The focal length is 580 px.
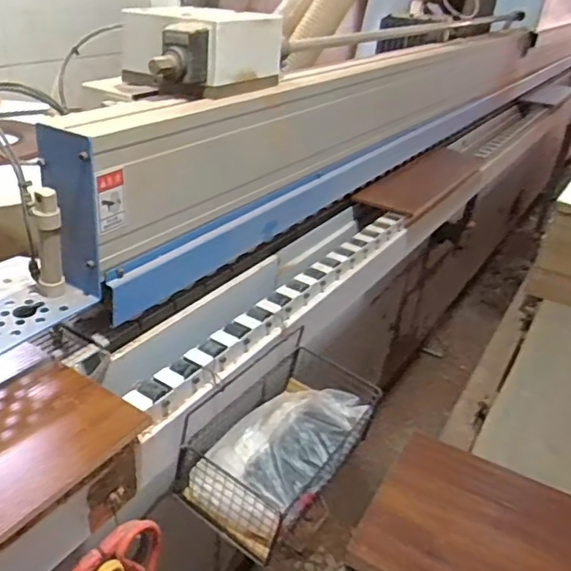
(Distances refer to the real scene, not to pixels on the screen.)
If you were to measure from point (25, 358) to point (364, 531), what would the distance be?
42.0cm

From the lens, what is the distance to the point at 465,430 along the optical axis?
110.3 cm

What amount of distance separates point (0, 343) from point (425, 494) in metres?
0.53

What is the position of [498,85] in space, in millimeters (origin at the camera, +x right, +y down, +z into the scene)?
(738, -703, 2147)

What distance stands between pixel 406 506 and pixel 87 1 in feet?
8.33

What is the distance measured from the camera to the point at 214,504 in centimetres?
63.4

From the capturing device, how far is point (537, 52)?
2299mm

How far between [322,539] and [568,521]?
98.6 cm

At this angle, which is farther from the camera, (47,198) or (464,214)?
(464,214)

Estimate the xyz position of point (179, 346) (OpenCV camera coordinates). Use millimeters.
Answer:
(-165, 94, 871)

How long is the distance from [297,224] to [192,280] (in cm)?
28.7

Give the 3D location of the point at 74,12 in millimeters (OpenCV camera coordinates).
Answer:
(-939, -1209, 2448)

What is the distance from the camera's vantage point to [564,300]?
5.132 feet

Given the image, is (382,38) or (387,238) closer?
(387,238)

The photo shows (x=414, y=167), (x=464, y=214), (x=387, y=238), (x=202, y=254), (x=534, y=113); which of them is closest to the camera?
(x=202, y=254)

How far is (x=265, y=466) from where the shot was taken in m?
0.69

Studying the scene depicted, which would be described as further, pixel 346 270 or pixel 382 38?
pixel 382 38

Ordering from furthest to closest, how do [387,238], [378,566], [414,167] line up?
[414,167], [387,238], [378,566]

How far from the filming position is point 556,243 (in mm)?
1487

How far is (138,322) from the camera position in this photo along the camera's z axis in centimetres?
68.2

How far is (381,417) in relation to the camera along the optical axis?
207.1 cm

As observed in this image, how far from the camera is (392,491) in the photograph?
0.71 metres

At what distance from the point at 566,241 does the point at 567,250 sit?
0.03 m
